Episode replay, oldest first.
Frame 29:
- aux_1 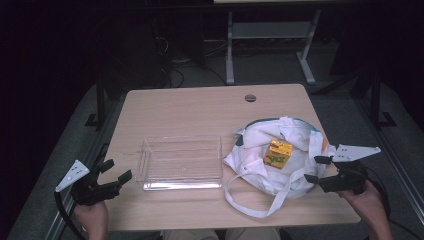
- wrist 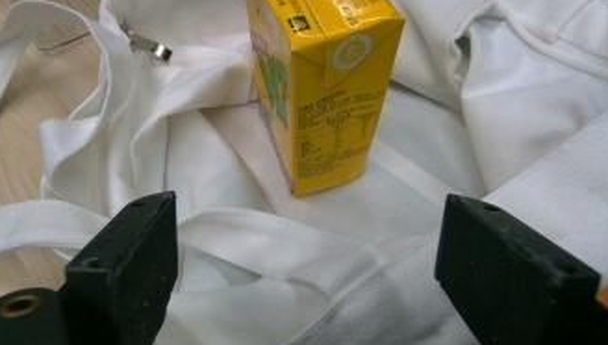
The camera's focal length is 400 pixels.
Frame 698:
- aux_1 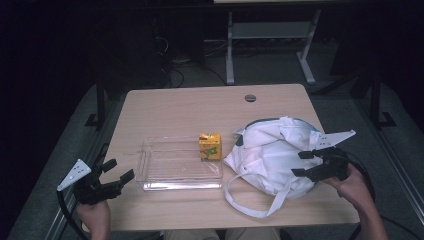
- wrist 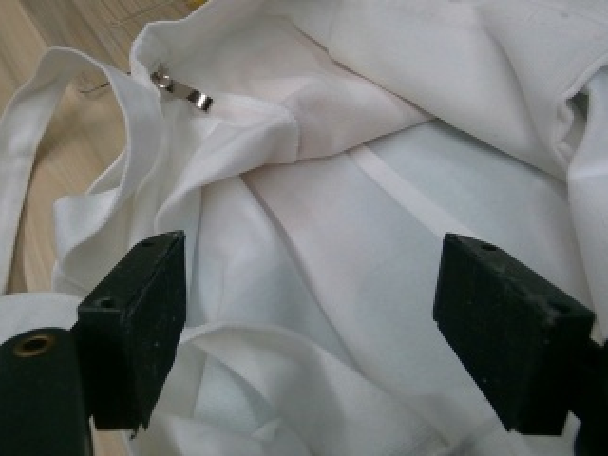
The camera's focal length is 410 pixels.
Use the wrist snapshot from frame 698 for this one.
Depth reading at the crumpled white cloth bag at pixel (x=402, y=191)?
Estimated at 8.4 in.

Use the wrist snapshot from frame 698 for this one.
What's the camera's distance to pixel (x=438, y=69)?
8.4 in from the camera.

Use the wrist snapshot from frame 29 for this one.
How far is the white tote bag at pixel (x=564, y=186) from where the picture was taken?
Around 5.3 in.

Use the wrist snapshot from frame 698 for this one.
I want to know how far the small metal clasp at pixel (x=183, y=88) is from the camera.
Maybe 8.7 in.

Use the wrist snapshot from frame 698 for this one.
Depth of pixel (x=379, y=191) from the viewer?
Roughly 8.5 in.

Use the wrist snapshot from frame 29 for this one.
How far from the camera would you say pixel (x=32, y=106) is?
The depth is 9.6 in.

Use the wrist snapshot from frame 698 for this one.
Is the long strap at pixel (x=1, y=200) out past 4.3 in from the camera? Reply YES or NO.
YES

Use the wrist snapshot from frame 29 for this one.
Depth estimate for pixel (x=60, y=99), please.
That's 9.8 in.

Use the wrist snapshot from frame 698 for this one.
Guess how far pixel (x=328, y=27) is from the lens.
Roughly 9.4 in.

